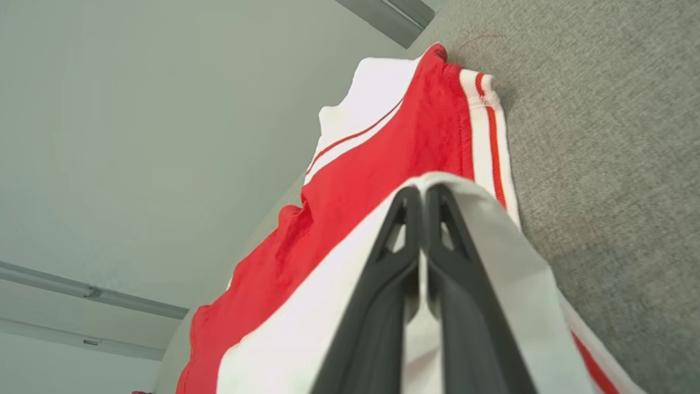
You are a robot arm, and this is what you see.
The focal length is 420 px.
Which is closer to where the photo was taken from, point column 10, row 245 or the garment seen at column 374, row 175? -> the garment seen at column 374, row 175
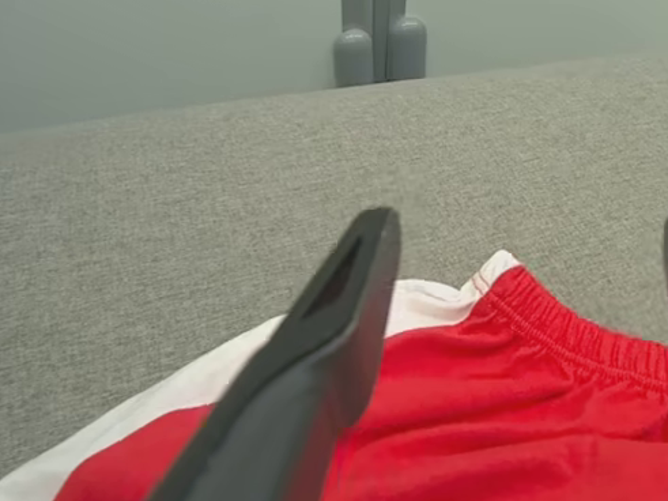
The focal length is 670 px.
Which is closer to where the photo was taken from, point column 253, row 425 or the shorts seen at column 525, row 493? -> point column 253, row 425
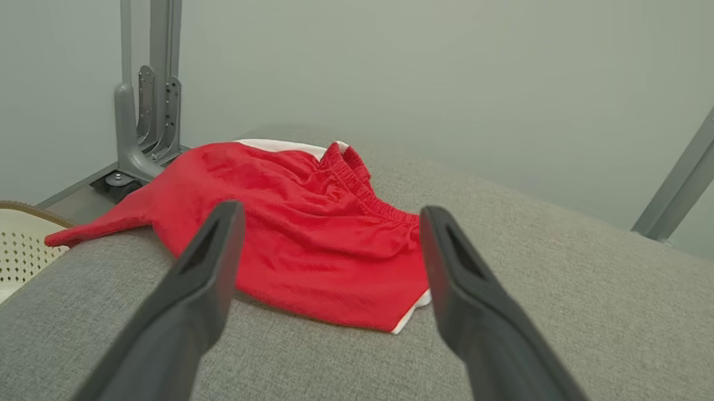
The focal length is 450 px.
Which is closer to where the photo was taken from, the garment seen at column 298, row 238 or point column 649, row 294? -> the garment seen at column 298, row 238
